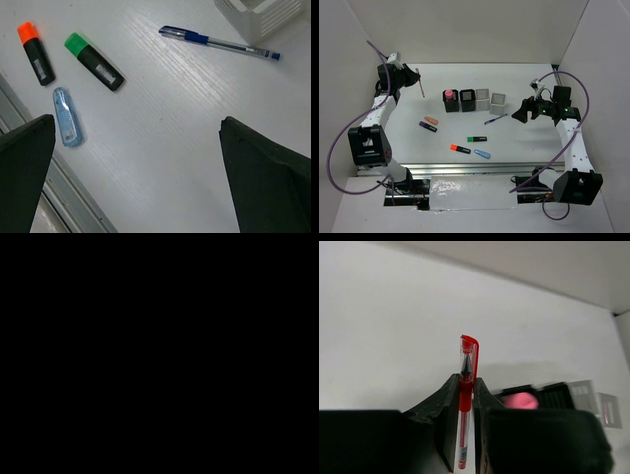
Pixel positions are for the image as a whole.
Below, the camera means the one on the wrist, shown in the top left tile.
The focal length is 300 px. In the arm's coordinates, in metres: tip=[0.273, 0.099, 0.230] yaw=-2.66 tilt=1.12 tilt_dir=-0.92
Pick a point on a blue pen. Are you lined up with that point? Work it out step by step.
Blue pen: at (216, 43)
Going straight down, the gripper lands at: (203, 138)
Offset right in the picture: about 0.021 m
Offset up in the picture: about 0.113 m
Picture right, in the arm's axes = (cos(yaw), sin(yaw)) = (cos(-2.66), sin(-2.66)) = (-0.886, -0.463)
Picture up, in the arm's axes = (-sin(yaw), cos(yaw)) = (0.463, -0.886)
Move = offset right * picture right + offset up * picture up = 0.021 * (-0.886, -0.463) + 0.113 * (0.463, -0.886) = (0.034, -0.110) m
New position = tip + move = (0.273, 0.099) + (0.034, -0.110) = (0.307, -0.011) m
Distance to move = sqrt(0.034^2 + (-0.110)^2) = 0.115 m
Lined up (within 0.02 m)? 0.115 >= 0.02, so no
